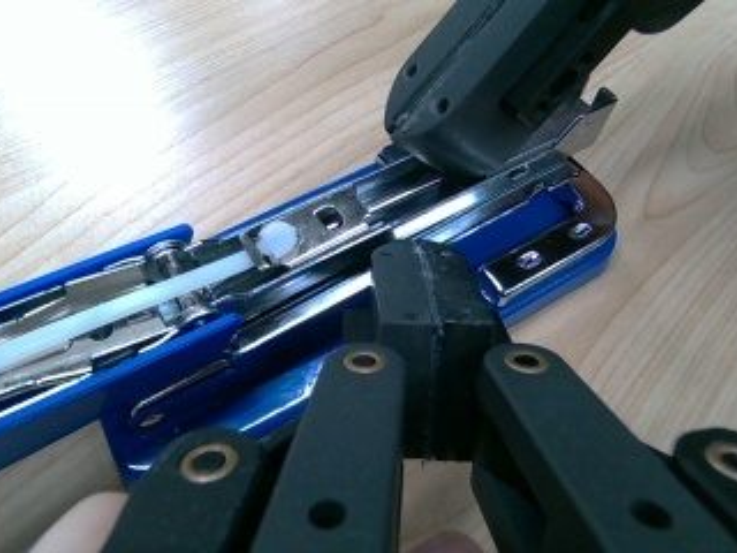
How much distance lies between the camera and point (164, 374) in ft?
0.283

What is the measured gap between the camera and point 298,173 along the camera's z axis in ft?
0.495

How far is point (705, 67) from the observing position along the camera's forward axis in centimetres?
19.7

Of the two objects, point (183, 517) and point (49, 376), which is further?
point (49, 376)

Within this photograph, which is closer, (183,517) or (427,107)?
(183,517)

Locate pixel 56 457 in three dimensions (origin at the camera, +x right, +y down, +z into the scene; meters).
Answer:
(-0.064, 0.037, 0.101)

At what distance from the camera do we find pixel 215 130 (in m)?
0.160

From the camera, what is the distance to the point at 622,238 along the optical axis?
14.5cm

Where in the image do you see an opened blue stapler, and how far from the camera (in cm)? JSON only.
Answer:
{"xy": [222, 286], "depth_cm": 9.1}

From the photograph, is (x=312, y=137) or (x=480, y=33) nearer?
(x=480, y=33)

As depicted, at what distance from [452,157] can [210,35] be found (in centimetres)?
13.9

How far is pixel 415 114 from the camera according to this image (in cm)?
9.3

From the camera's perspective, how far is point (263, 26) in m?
0.195

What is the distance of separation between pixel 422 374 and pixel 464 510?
52mm

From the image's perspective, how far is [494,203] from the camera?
0.384 ft

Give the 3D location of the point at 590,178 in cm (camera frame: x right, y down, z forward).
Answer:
(5.9, -2.6, 13.3)
